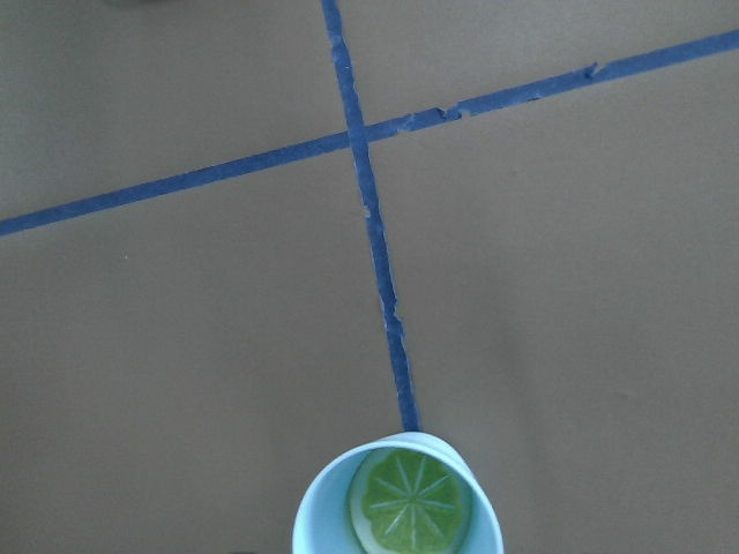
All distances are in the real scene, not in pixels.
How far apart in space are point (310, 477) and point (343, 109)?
0.672ft

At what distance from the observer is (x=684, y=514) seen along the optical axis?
252mm

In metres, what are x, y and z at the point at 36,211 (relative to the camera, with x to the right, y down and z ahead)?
(-0.209, -0.040, 0.333)

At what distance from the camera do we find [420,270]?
287 mm

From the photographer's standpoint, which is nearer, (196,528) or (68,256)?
(196,528)

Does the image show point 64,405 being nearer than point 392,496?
No

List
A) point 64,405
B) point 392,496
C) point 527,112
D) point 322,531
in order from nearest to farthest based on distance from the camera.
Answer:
point 322,531, point 392,496, point 527,112, point 64,405

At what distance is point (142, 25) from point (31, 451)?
10.59 inches

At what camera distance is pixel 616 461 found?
0.260 m

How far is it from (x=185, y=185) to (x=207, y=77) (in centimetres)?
6.7

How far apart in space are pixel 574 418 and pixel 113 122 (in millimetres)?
316

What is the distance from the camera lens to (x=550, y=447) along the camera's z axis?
0.266 metres

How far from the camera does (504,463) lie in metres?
0.269

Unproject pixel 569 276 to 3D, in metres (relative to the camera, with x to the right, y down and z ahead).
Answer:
(0.102, 0.001, 0.274)

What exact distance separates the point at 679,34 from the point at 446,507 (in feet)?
0.890

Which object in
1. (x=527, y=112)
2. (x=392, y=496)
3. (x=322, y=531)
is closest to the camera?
(x=322, y=531)

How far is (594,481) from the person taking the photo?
0.260 metres

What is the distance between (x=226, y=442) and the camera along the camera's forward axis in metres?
0.295

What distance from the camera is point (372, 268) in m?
0.292

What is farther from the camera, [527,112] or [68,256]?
[68,256]

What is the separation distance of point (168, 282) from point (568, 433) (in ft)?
0.767

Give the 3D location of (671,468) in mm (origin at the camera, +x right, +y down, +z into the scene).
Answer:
(144, 93, 255)

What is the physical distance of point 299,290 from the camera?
0.976 ft
